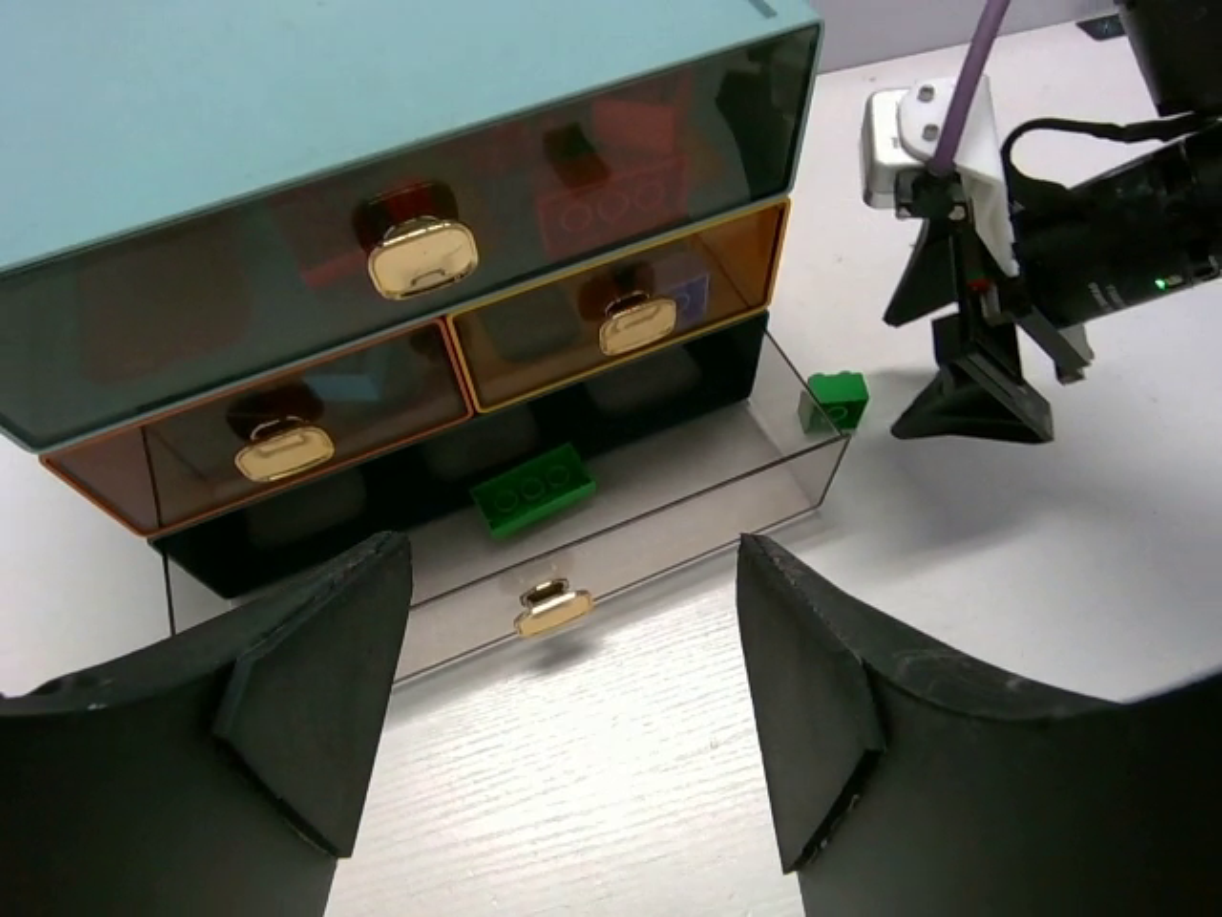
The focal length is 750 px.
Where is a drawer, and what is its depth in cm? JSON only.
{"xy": [176, 469], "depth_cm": 31.9}
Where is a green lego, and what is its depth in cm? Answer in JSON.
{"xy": [545, 486], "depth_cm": 42.6}
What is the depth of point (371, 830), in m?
0.351
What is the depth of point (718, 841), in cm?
34.0
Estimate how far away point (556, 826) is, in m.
0.347
